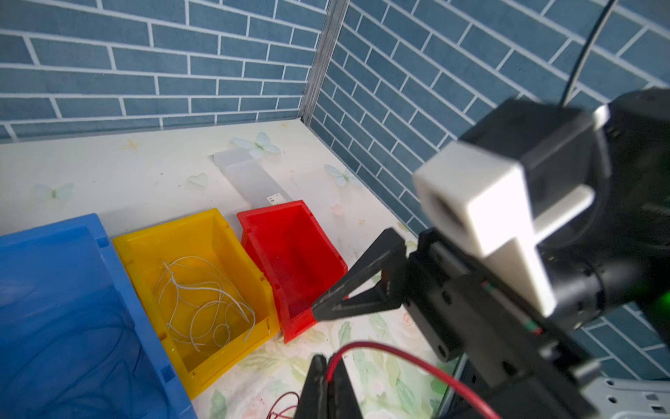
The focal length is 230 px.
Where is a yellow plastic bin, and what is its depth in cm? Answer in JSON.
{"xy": [201, 234], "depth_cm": 33.2}
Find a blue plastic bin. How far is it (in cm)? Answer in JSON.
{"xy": [84, 362], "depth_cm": 24.6}
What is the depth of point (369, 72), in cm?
59.7
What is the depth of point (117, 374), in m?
0.25
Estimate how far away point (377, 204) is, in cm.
62.4
